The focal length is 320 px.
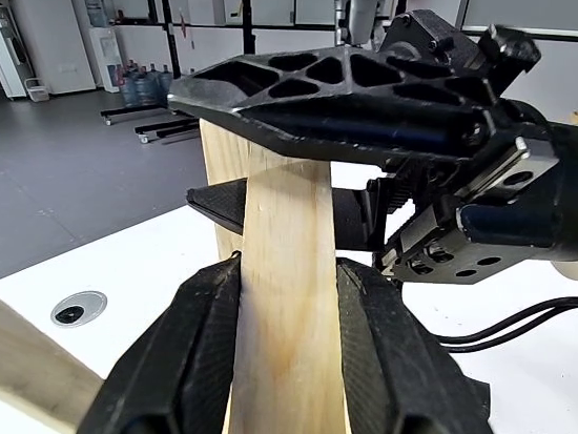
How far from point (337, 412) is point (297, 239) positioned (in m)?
0.048

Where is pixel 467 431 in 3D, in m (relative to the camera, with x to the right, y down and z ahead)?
(0.027, 0.032, 0.045)

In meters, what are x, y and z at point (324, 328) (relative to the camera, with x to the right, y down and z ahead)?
(0.010, 0.031, 0.087)

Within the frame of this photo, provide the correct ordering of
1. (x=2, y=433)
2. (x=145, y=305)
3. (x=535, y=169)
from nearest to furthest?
(x=535, y=169) → (x=2, y=433) → (x=145, y=305)

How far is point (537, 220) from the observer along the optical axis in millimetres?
94

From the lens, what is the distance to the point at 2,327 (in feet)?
0.304

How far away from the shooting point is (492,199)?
9.3 centimetres

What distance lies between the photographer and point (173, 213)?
0.568 metres

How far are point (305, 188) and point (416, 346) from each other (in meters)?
0.058

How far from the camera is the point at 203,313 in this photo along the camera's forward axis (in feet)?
0.221

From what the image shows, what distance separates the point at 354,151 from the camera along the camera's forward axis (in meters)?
0.094

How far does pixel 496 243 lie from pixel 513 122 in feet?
0.113

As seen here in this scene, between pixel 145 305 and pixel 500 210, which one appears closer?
pixel 500 210

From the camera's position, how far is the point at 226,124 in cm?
9.6

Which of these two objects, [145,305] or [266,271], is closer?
[266,271]

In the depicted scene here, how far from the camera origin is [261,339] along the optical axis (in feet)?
0.282

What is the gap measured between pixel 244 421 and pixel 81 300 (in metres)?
0.401
